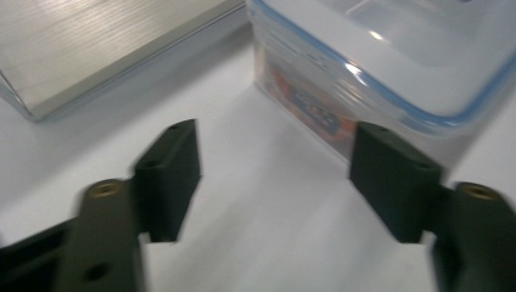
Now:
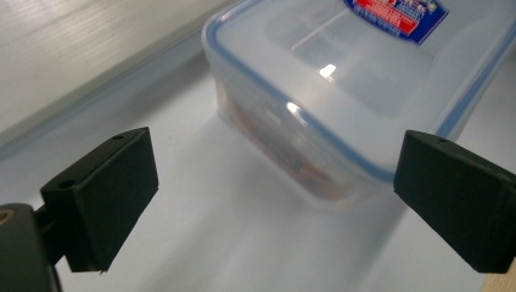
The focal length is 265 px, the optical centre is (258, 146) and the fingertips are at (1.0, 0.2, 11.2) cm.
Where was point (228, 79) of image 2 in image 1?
[270, 37]
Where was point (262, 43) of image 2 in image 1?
[309, 4]
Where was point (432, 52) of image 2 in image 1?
[482, 9]
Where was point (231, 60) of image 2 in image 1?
[275, 14]
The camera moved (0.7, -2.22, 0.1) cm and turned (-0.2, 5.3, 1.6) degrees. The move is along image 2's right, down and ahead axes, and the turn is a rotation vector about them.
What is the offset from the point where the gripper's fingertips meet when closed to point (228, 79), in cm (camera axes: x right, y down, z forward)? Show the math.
Match in image 1: (270, 37)
Lens distortion: small
Without the rotation = (270, 37) rotated by (0.2, -5.3, -1.6) degrees = (242, 36)
Shift in y = 36 - 79 = -43 px
Pixels from centre = 36 - 146 = -110 px
Depth = (focal length × move down - pixels from centre × move ahead) / shift = (265 × (-2.22) - (-110) × 0.1) / (-43) = (-588.3 - (-11)) / (-43) = -577.3 / (-43) = 13.4 cm
Right of the camera = (x - centre x) × depth / focal length = (228 - 258) × 13.4 / 265 = -1.5 cm
Down from the camera = (y - centre y) × depth / focal length = (79 - 146) × 13.4 / 265 = -3.4 cm
From the fingertips = (right, down, depth) - fingertips = (-1.5, -3.4, 13.4) - (1.0, 0.2, 11.2) = (-2.5, -3.6, 2.2) cm
Between the fingers? no
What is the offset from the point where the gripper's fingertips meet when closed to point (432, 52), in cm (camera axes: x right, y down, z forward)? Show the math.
Match in image 1: (482, 9)
Lens distortion: small
Without the rotation = (482, 9) rotated by (0.2, -5.3, -1.6) degrees = (440, 12)
Shift in y = 12 - 52 = -40 px
Pixels from centre = 12 - 146 = -134 px
Depth = (focal length × move down - pixels from centre × move ahead) / shift = (265 × (-2.22) - (-134) × 0.1) / (-40) = (-588.3 - (-13.4)) / (-40) = -574.9 / (-40) = 14.4 cm
Right of the camera = (x - centre x) × depth / focal length = (432 - 258) × 14.4 / 265 = 9.5 cm
Down from the camera = (y - centre y) × depth / focal length = (52 - 146) × 14.4 / 265 = -5.1 cm
From the fingertips = (right, down, depth) - fingertips = (9.5, -5.1, 14.4) - (1.0, 0.2, 11.2) = (8.5, -5.3, 3.2) cm
Between the fingers? no
